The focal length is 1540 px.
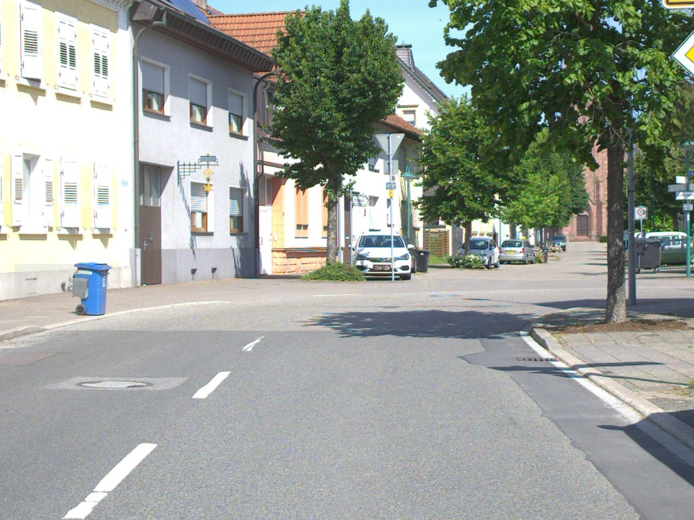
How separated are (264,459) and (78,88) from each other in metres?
25.2

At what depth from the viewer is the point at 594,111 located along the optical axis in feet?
68.5

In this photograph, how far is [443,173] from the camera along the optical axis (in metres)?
75.5

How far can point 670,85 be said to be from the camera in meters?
21.1

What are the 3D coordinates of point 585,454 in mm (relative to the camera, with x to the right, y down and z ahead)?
(1658, 1348, 10737)

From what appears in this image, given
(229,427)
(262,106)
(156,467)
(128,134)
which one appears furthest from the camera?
(262,106)

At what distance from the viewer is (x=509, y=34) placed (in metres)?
20.0

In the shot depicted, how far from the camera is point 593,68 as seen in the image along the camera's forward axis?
1948cm

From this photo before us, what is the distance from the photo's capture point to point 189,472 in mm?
9888

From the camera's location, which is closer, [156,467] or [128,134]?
[156,467]

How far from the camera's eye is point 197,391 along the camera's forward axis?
14.9 metres

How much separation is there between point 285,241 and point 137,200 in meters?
16.2

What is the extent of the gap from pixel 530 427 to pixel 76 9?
24.6m

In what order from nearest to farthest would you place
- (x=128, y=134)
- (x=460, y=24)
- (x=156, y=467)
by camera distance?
(x=156, y=467), (x=460, y=24), (x=128, y=134)

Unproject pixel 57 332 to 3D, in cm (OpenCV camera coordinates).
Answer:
(-443, 111, 2364)

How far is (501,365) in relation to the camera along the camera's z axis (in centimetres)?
1773

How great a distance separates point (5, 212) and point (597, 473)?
22394mm

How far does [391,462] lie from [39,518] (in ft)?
9.57

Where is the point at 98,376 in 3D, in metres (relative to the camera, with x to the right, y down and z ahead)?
(-2.69, 1.25, 16.73)

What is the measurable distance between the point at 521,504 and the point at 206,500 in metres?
1.80

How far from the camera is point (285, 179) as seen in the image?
177 feet
